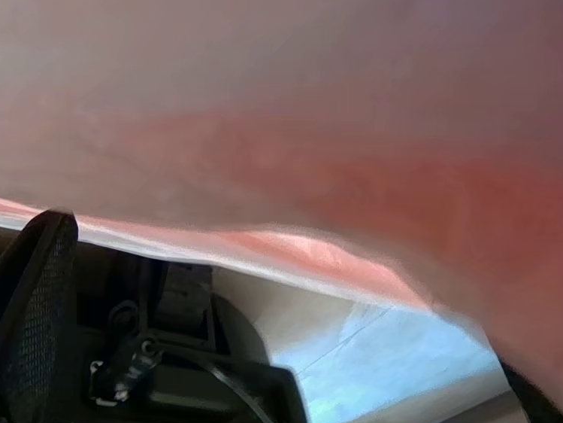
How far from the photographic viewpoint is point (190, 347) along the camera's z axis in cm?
38.7

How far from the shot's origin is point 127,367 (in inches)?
12.63

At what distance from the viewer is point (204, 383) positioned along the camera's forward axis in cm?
37.0

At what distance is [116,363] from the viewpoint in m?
0.328

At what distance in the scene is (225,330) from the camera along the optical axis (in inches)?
19.66

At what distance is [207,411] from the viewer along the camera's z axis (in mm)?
364

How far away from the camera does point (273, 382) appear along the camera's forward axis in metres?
0.404

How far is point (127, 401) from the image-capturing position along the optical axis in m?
0.338

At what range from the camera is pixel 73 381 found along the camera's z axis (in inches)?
12.70
